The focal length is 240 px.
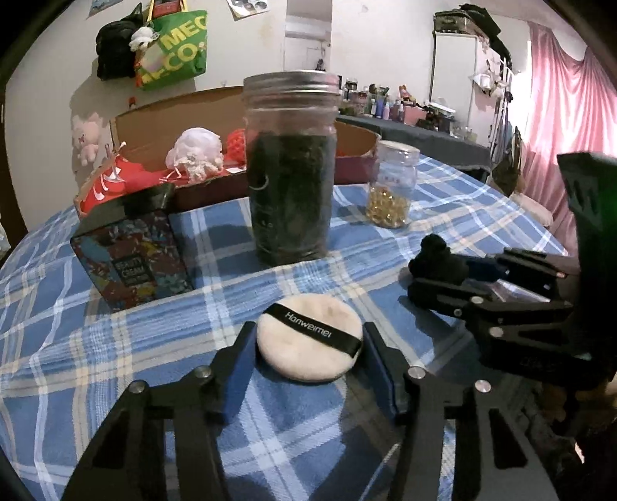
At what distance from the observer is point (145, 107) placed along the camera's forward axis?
0.270 metres

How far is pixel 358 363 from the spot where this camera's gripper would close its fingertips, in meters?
0.035

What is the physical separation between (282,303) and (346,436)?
0.075 metres

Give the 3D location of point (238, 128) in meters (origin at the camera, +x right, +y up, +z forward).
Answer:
(-0.140, 0.274, 0.393)

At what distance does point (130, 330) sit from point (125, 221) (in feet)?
0.215

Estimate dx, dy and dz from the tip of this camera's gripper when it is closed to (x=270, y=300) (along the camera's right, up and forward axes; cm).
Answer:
(-2.3, 1.5, 1.0)

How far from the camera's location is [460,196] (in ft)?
1.014

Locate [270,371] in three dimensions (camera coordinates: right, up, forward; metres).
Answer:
(-0.019, -0.050, 0.106)

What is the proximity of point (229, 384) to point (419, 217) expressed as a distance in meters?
0.242

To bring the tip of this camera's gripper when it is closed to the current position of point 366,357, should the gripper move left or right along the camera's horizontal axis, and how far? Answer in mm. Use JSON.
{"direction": "right", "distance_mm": 28}

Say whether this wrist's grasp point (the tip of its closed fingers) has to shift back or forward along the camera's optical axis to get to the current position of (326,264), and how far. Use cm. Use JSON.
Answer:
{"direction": "forward", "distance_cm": 3.2}

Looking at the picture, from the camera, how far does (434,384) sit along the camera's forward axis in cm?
6.6

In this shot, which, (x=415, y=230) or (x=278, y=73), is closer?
(x=278, y=73)

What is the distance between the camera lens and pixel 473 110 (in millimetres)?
1175

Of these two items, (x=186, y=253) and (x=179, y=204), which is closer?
(x=186, y=253)

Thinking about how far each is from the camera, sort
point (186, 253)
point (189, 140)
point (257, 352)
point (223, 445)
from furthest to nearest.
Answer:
point (189, 140), point (186, 253), point (257, 352), point (223, 445)

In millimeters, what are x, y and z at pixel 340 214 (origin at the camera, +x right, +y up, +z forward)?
(31, 52, 227)

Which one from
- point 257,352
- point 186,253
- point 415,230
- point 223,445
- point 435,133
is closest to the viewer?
point 223,445

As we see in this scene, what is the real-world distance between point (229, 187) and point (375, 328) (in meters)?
0.181

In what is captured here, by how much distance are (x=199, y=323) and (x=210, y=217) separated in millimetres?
113

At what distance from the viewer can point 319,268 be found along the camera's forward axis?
0.527 ft

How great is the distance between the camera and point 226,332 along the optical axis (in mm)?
122

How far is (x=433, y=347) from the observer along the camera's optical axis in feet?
0.384

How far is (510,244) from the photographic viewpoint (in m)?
0.213

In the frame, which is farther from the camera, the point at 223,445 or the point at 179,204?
the point at 179,204

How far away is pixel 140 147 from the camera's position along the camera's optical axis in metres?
0.310

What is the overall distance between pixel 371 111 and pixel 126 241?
5.058ft
